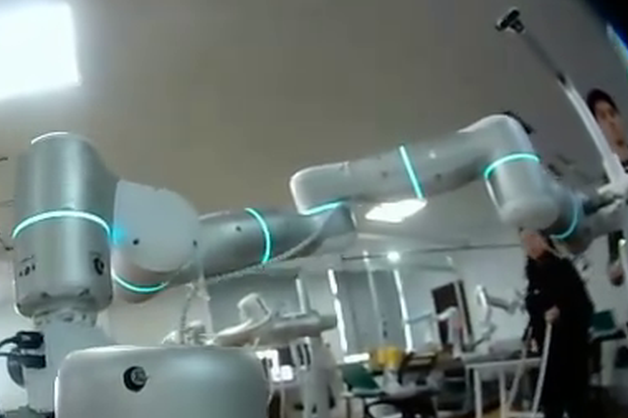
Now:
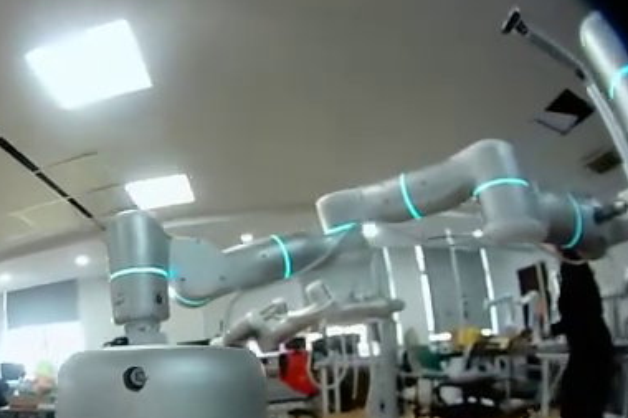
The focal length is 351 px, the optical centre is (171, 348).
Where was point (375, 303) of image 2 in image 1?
[307, 320]
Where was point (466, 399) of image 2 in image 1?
[406, 414]
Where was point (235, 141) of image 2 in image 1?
[156, 154]
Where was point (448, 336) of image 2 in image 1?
[366, 356]
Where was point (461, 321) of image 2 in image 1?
[380, 340]
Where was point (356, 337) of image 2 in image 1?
[269, 362]
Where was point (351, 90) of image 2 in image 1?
[286, 104]
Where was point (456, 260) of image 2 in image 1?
[373, 281]
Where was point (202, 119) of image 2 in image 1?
[125, 127]
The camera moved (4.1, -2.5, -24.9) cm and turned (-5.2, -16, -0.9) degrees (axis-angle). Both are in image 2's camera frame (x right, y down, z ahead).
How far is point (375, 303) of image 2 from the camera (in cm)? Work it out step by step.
In image 1: (307, 320)
Lens distortion: too large to triangulate
Estimated depth ≈ 181.6 cm
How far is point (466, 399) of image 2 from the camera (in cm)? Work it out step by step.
In image 1: (406, 414)
Lens distortion: too large to triangulate
Estimated depth ≈ 161.8 cm
